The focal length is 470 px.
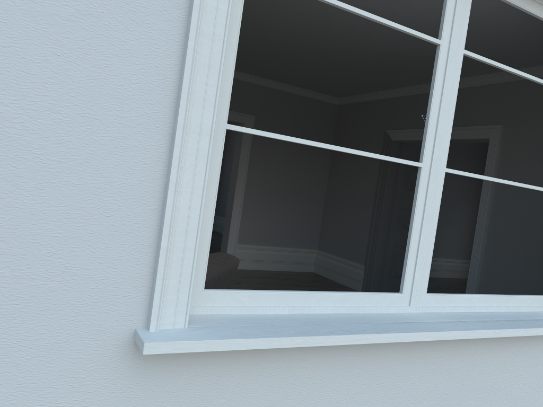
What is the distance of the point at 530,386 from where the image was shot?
8.08ft

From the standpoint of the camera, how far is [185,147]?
1.45 metres

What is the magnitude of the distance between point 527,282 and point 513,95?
6.08 feet

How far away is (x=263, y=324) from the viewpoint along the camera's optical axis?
5.52 feet

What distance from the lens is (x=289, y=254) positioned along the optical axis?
7.16 meters

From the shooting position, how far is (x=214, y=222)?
11195 mm

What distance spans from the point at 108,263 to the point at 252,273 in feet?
17.2

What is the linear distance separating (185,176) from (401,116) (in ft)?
16.8

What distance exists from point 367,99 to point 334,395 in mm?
5450

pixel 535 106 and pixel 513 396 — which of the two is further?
pixel 535 106

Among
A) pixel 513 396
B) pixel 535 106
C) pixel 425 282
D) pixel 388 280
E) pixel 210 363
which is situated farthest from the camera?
pixel 388 280

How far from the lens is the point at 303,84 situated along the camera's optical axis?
666 cm

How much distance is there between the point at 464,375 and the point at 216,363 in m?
1.28

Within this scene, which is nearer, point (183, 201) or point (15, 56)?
point (15, 56)

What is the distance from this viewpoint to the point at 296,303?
6.20ft

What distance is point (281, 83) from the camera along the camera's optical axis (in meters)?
6.75

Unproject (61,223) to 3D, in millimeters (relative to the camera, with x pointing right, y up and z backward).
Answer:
(-592, -65, -1323)

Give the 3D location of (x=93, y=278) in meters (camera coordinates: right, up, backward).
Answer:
(-0.52, -0.23, -1.38)

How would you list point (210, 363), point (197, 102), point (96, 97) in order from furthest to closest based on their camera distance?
point (210, 363)
point (197, 102)
point (96, 97)

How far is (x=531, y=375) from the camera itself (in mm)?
2457

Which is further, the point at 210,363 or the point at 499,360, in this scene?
the point at 499,360

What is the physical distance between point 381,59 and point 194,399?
4.23 metres

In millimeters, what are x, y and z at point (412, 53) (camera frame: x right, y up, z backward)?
(1381, 1440, -4614)
